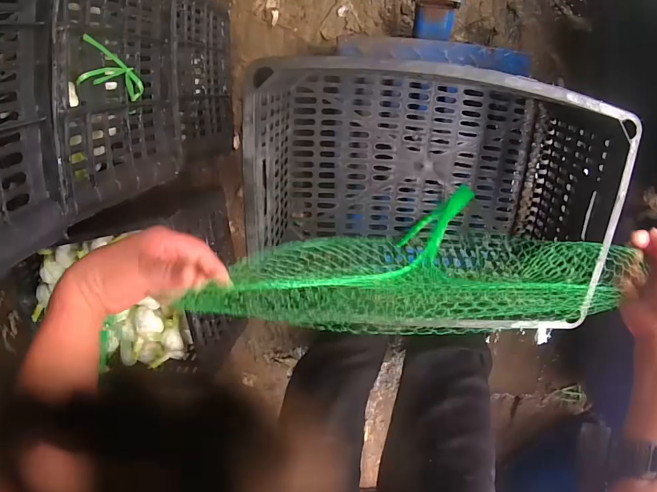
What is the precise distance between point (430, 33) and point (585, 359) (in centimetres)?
81.5

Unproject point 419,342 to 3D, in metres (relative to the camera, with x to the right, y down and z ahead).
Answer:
(0.171, 0.183, 0.750)

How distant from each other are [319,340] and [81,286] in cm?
56.2

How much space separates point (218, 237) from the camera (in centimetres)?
77.9

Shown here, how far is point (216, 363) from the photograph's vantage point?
681mm

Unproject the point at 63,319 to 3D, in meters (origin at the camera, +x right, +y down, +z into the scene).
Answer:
(-0.219, 0.050, 0.282)

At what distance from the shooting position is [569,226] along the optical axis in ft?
1.687

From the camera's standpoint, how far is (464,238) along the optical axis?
0.646 meters

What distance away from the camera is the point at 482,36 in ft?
2.033

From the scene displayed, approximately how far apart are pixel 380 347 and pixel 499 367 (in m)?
0.320

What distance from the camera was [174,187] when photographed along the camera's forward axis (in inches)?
27.55

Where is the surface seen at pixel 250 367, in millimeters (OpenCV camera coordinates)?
(-182, 268, 892)

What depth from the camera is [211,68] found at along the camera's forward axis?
2.062ft

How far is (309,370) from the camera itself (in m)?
0.708

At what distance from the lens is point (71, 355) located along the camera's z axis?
11.31 inches
